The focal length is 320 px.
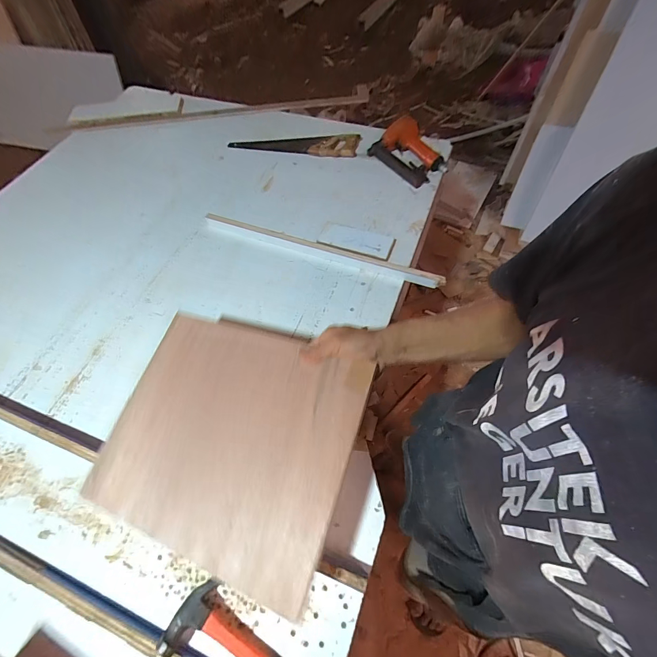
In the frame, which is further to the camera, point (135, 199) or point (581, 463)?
point (135, 199)

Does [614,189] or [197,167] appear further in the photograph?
[197,167]

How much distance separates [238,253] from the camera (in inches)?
30.95

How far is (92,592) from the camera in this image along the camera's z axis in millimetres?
469

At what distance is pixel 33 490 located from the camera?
546mm

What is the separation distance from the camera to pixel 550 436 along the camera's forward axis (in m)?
0.230

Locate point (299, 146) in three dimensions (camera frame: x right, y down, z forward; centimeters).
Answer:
(-8.6, -55.2, 97.9)

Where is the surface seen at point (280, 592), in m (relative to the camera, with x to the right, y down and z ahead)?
(-0.054, 0.299, 0.366)

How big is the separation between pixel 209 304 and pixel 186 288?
3.01 inches

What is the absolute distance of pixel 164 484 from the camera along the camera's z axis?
17.49 inches

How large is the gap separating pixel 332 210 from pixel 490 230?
4.155 ft

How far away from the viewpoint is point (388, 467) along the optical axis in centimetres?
121.9

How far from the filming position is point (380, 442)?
1281 millimetres

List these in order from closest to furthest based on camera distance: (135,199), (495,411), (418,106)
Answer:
(495,411), (135,199), (418,106)

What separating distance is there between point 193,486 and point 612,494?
17.48 inches

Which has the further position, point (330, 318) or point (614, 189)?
point (330, 318)

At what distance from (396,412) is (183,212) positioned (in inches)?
41.40

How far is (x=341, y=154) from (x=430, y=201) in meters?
0.303

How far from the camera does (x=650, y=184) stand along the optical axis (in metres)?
0.217

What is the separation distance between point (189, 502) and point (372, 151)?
36.68 inches

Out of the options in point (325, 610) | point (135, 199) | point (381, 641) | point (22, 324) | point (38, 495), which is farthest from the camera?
point (381, 641)

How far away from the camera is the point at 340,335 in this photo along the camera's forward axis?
1.511 feet

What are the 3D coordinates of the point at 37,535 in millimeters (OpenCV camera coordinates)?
(-460, 327, 510)
